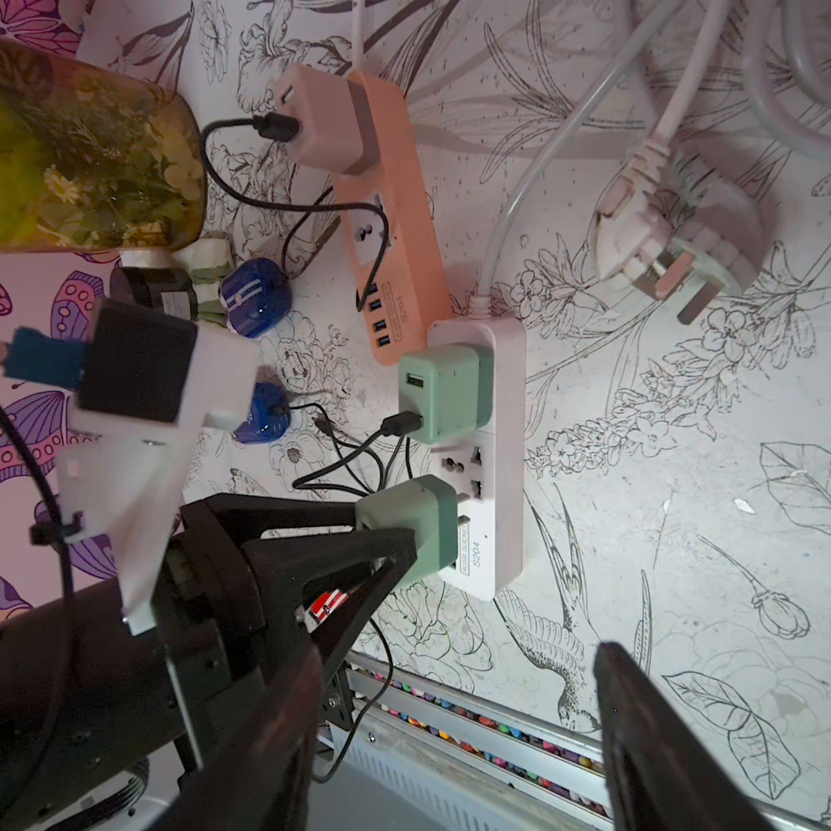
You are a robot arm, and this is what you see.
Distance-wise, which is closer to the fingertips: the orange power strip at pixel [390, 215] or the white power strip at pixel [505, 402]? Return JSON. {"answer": "white power strip"}
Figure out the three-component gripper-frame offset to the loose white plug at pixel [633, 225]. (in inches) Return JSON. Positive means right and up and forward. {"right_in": 2.8, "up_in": 2.5, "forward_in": 5.6}
